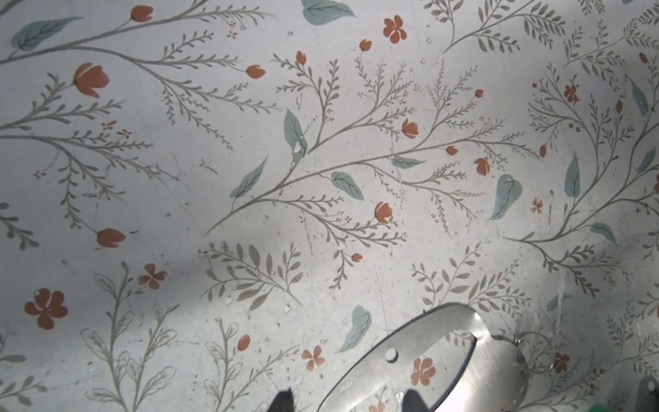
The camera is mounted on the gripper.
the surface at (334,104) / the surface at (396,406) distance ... 0.172 metres
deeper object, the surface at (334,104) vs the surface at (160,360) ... the surface at (334,104)
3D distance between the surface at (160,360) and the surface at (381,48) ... 0.208 metres
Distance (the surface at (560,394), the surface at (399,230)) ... 0.157 metres
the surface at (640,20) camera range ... 0.256 metres
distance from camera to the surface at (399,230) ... 0.193 metres
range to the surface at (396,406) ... 0.179 metres
